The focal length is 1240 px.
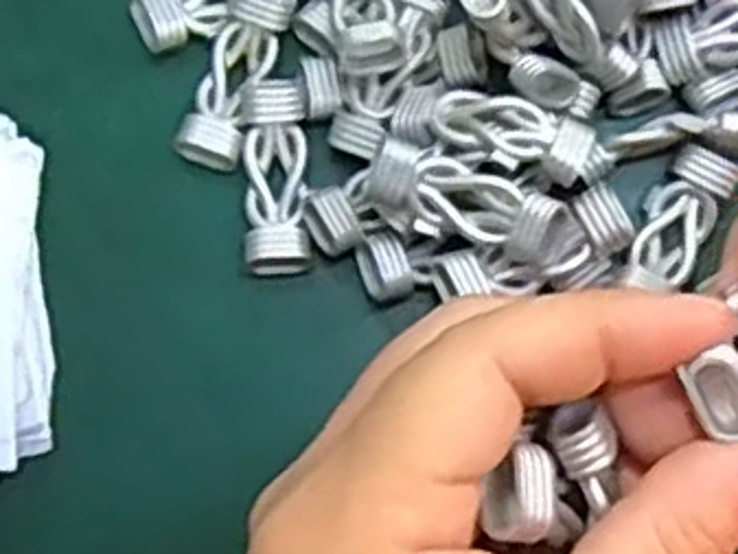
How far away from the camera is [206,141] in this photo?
0.295 metres

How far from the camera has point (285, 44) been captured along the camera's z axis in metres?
0.300

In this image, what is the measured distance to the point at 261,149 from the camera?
0.295 meters

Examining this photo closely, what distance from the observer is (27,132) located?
304 millimetres

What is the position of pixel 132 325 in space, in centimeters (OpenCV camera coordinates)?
(-5.6, 1.1, 30.0)

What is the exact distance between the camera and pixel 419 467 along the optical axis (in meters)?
0.181

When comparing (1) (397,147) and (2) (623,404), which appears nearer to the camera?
(2) (623,404)

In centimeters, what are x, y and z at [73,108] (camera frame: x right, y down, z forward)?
(-7.2, -4.1, 30.6)

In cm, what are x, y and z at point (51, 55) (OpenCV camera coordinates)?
(-7.9, -5.5, 31.2)

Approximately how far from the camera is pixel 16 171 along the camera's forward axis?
11.73 inches

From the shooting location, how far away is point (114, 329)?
300mm

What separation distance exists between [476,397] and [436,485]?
0.014 metres

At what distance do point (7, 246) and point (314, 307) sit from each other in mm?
73

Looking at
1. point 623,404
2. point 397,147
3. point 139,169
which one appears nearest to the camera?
point 623,404

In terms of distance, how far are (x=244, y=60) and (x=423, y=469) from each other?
0.149 metres

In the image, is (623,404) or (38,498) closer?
(623,404)

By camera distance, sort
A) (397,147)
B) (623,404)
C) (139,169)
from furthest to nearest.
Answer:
(139,169) → (397,147) → (623,404)

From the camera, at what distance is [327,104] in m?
0.293

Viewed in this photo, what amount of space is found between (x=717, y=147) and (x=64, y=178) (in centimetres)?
15.5

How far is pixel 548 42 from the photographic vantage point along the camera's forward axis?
28.8 centimetres

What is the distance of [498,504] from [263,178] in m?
0.125
